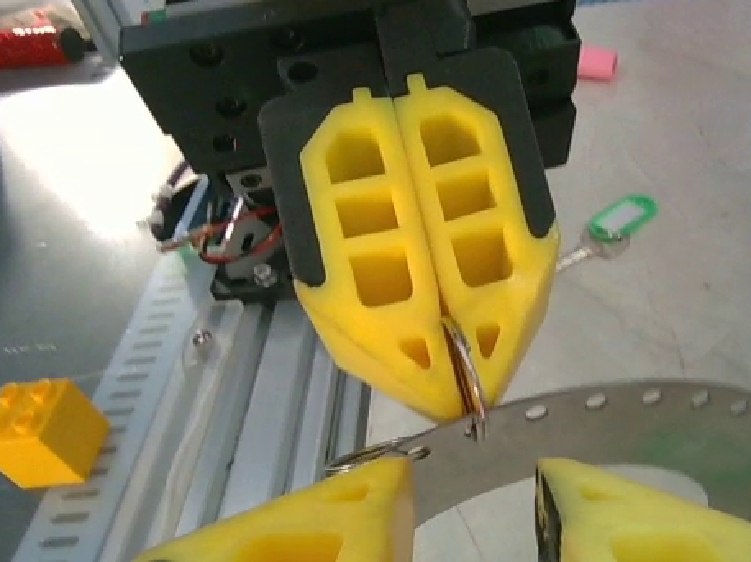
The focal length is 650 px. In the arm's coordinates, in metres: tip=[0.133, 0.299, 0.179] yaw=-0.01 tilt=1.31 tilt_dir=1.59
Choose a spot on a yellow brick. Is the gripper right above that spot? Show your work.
Yellow brick: at (41, 435)
Where the gripper would land: below the picture
Error right in the picture: about -0.197 m
Error up in the picture: about 0.105 m
Picture right, in the arm's axes = (cos(yaw), sin(yaw)) = (cos(-0.01), sin(-0.01)) = (1.000, -0.010)
Picture up, in the arm's axes = (-sin(yaw), cos(yaw)) = (0.010, 1.000)
Move = error right * picture right + error up * picture up = -0.197 * (1.000, -0.010) + 0.105 * (0.010, 1.000) = (-0.196, 0.107) m
Goal = tip + move = (0.133, 0.299) + (-0.196, 0.107) = (-0.063, 0.406) m
Length of the move = sqrt((-0.196)^2 + 0.107^2) = 0.223 m
Lined up (within 0.02 m)? 0.223 >= 0.02, so no
